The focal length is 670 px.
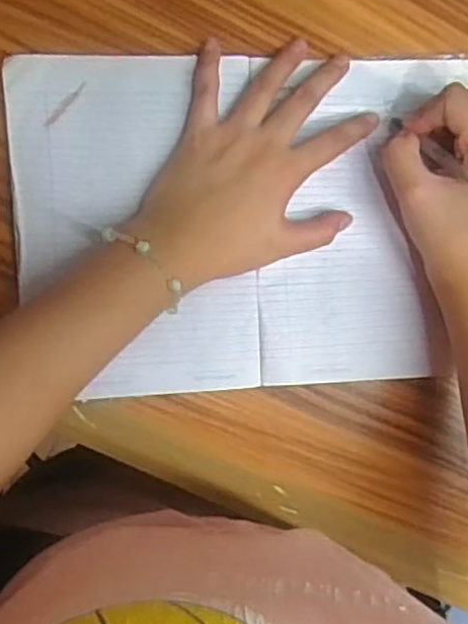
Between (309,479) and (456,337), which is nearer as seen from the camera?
(456,337)

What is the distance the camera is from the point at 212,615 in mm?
198

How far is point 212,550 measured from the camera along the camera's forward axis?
271 millimetres

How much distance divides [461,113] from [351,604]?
0.887ft

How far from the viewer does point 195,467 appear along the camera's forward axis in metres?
0.432

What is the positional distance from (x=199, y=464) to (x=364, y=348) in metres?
0.129

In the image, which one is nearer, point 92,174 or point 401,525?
point 92,174

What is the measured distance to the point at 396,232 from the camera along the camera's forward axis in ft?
1.413

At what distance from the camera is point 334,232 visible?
415mm

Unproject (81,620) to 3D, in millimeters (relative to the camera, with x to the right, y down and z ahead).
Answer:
(-44, 89, 192)

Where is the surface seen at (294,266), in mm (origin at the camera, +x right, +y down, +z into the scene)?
(38, -28, 425)

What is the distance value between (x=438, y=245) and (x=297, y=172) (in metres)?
0.091

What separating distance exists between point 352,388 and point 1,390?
0.231m

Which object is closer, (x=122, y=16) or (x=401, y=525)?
(x=122, y=16)

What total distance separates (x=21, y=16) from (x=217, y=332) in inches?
8.55

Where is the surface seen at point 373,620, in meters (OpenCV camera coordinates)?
(0.045, 0.101, 0.216)

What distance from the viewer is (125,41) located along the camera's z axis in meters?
0.407

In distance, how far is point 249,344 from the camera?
42.2cm

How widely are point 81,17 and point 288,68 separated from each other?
0.412ft

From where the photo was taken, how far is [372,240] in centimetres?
42.8

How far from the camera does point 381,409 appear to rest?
44.6 centimetres
